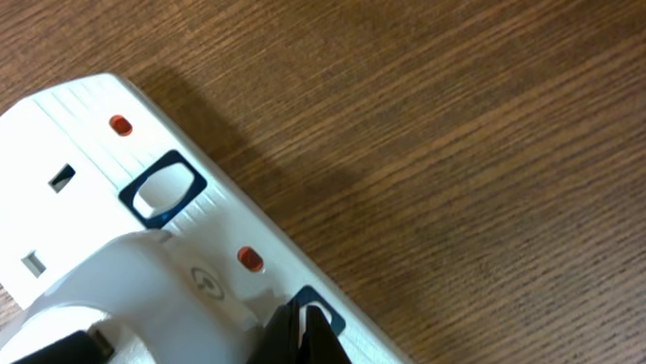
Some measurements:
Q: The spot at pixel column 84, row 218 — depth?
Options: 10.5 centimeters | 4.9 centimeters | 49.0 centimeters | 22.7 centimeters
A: 10.5 centimeters
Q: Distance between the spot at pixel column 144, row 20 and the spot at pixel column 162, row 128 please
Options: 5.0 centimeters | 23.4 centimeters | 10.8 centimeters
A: 5.0 centimeters
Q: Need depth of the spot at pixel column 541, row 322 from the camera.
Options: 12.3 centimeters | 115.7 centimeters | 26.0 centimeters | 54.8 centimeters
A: 12.3 centimeters
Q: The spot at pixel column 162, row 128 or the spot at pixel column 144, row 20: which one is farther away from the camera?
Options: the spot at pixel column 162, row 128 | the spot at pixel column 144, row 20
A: the spot at pixel column 144, row 20
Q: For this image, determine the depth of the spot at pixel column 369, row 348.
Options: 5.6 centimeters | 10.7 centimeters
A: 10.7 centimeters
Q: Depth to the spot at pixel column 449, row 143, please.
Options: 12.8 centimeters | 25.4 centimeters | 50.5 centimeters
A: 12.8 centimeters
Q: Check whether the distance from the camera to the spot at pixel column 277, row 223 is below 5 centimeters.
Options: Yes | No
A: No
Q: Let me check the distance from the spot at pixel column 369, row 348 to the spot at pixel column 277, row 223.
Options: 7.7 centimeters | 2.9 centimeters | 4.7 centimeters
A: 4.7 centimeters
